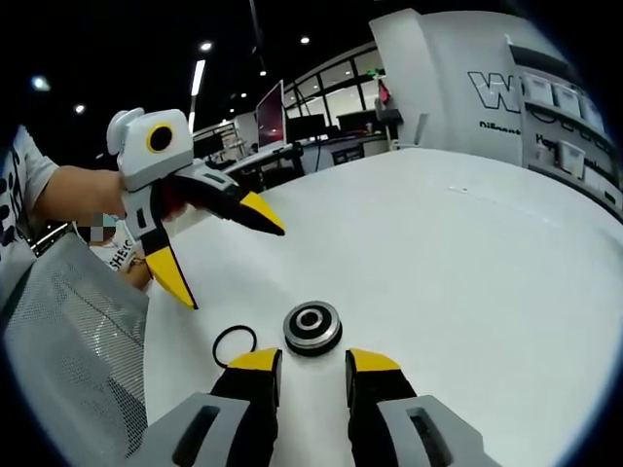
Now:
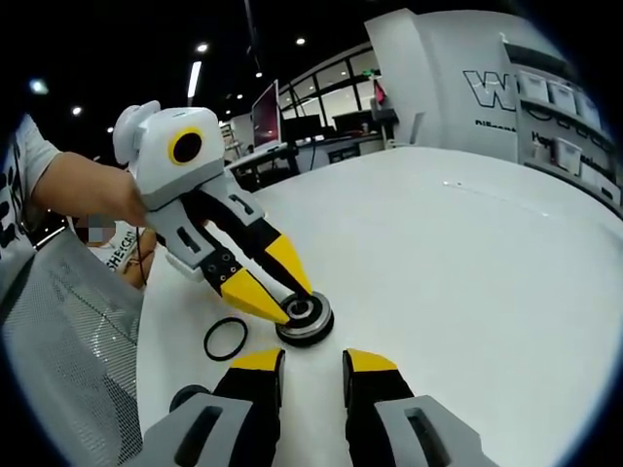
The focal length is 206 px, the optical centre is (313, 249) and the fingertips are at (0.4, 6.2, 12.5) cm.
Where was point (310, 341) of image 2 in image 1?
[319, 351]
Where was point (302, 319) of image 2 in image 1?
[311, 330]
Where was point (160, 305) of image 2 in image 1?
[167, 309]
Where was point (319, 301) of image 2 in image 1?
[328, 312]
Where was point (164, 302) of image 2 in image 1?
[171, 306]
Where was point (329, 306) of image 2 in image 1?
[338, 317]
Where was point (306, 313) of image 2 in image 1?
[315, 325]
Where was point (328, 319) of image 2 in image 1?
[337, 330]
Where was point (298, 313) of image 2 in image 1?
[307, 324]
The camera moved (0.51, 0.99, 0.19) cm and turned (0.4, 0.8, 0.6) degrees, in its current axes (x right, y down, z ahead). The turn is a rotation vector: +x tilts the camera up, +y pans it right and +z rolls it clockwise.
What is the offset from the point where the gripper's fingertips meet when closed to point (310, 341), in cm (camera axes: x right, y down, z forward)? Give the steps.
Match in image 1: (319, 351)
Lens distortion: too large to triangulate
Depth ≈ 13.2 cm
Right of the camera ≈ -0.2 cm
Down from the camera ≈ 6.3 cm
From the fingertips = (right, down, depth) - fingertips = (-0.2, 6.3, 13.2) - (0.4, 6.2, 12.5) = (-0.6, 0.1, 0.7) cm
Between the fingers? maybe
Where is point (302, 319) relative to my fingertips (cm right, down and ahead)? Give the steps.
Match in image 1: (311, 330)
Lens distortion: too large to triangulate
Depth ≈ 13.4 cm
Right of the camera = (x - centre x) × depth / focal length = (302 - 313) × 13.4 / 206 = -0.7 cm
Down from the camera = (y - centre y) × depth / focal length = (319 - 249) × 13.4 / 206 = 4.6 cm
From the fingertips = (right, down, depth) - fingertips = (-0.7, 4.6, 13.4) - (0.4, 6.2, 12.5) = (-1.1, -1.6, 0.9) cm
Between the fingers? maybe
